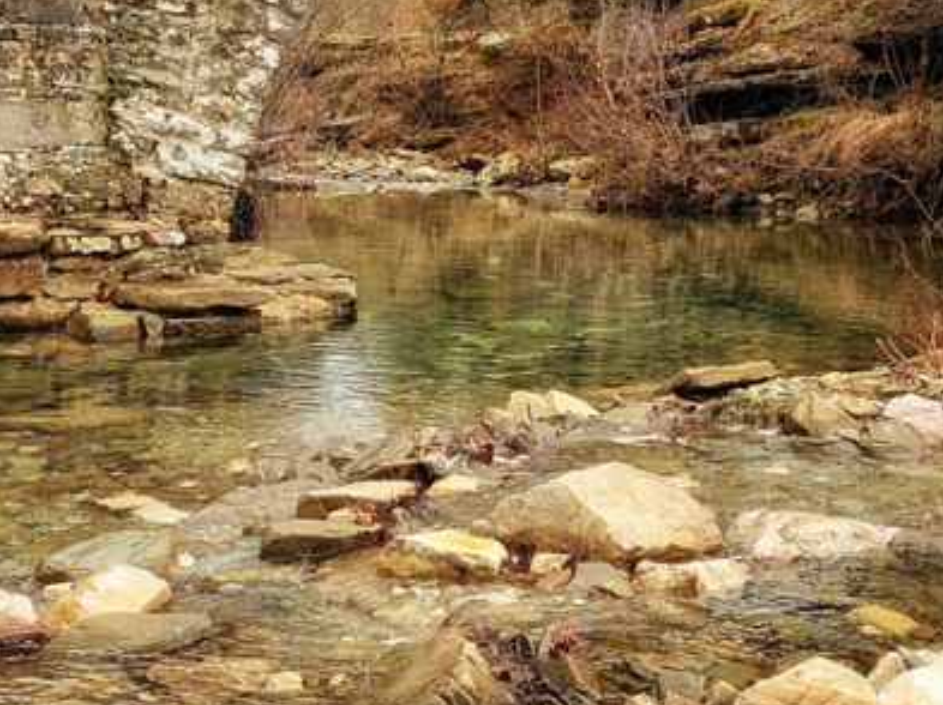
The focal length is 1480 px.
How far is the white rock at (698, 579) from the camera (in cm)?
332.8
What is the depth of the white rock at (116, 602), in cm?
329.6
